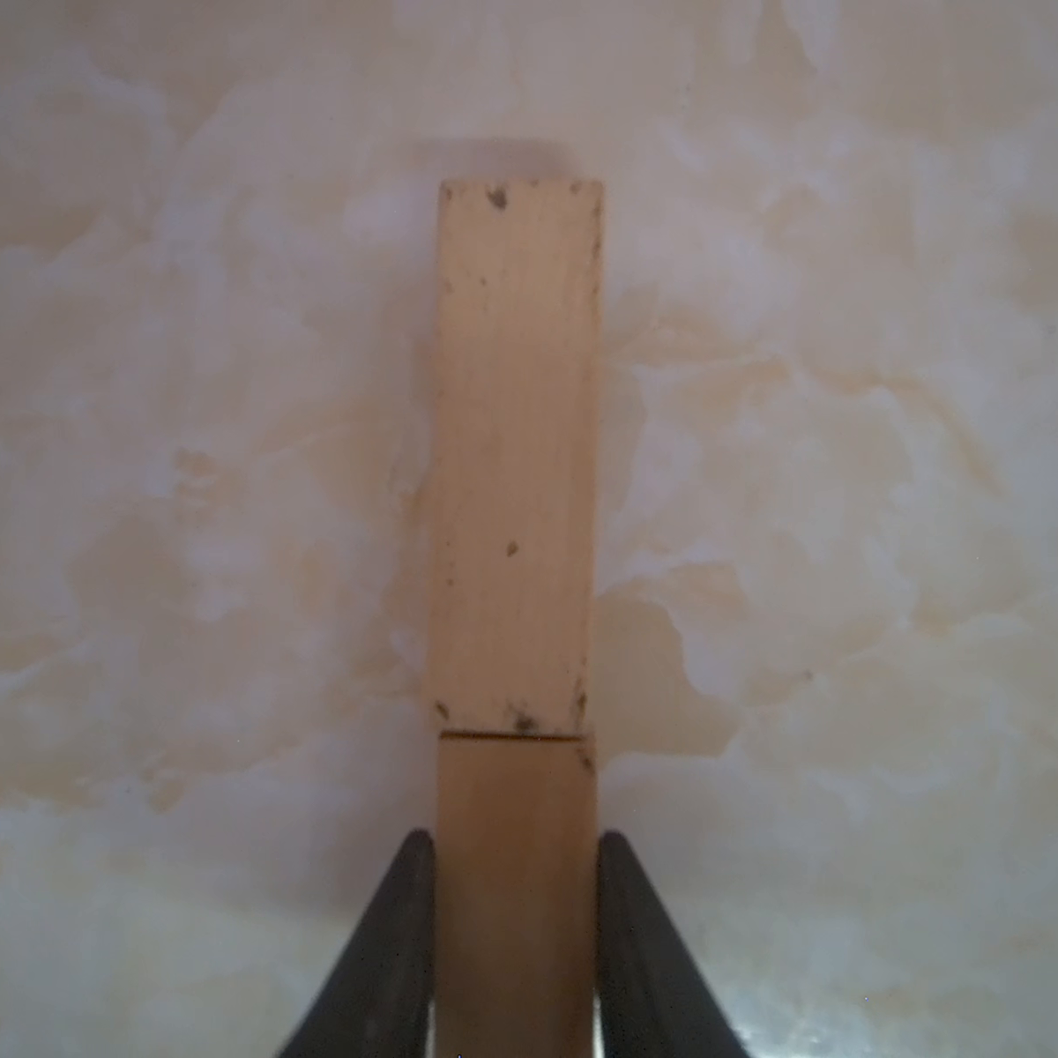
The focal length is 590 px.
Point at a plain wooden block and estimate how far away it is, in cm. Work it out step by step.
Pixel: (517, 871)
Endpoints: (435, 895), (595, 896)
Span in pixels = √((595 - 435)² + (896 - 895)²) = 160 px
Real span ≈ 2.2 cm
Distance = focal length · real span / span in pixels = 590 · 2.2 / 160 = 8.1 cm
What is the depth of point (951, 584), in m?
0.10
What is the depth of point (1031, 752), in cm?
9.6
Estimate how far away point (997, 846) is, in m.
0.10
